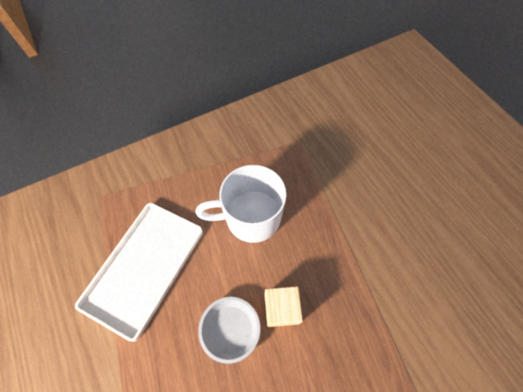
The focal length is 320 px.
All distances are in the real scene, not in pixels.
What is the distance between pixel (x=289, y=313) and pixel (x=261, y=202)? About 188 mm.
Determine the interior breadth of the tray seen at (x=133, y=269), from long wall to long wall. About 100 mm.
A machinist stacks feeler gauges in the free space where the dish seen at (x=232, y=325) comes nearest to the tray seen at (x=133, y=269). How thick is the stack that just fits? About 69 mm.
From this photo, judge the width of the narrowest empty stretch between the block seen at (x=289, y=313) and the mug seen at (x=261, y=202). About 81 mm.
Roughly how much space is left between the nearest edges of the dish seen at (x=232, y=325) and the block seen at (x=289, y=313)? About 11 mm.
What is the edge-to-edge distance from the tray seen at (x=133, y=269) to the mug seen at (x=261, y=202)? About 18 mm.
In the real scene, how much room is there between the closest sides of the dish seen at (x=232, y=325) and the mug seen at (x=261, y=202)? About 90 mm.
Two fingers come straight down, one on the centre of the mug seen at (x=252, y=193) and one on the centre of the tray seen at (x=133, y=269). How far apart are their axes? About 190 mm.
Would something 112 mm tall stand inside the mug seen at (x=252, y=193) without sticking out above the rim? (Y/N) N.
